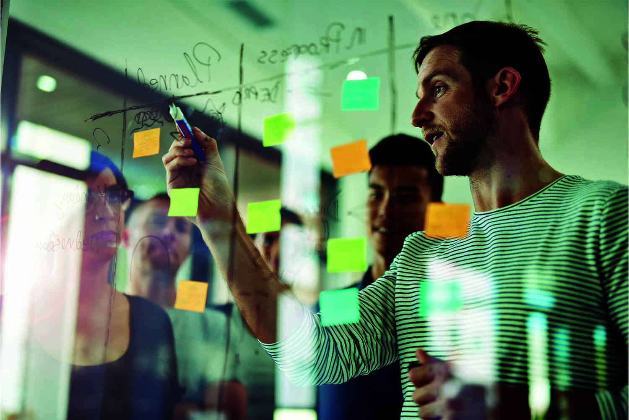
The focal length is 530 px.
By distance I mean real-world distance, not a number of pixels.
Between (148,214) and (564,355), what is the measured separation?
2.98ft

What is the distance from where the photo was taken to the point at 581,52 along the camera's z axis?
2.82 feet

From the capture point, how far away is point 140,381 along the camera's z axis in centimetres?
120

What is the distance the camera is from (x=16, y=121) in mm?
1443

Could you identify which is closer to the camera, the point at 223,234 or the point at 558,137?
the point at 558,137

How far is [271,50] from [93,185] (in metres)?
0.58

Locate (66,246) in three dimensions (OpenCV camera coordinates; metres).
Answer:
(-0.62, 0.09, 1.34)

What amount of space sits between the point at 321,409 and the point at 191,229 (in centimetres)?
48

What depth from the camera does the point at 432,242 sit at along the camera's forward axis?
3.13 ft

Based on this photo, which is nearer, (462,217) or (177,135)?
(462,217)

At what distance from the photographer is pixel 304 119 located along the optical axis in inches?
42.2

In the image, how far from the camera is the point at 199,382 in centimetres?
112

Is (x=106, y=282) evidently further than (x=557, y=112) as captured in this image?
Yes

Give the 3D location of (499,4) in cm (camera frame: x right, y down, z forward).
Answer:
(32, -36, 92)

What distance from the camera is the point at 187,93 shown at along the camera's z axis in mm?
1208

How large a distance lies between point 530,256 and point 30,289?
120cm

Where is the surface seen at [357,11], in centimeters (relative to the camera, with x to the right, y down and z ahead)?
(8, -39, 105)

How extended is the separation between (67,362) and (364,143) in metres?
0.91

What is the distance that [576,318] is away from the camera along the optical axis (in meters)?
0.76

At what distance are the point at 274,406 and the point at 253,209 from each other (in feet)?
1.29

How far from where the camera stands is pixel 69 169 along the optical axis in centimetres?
137
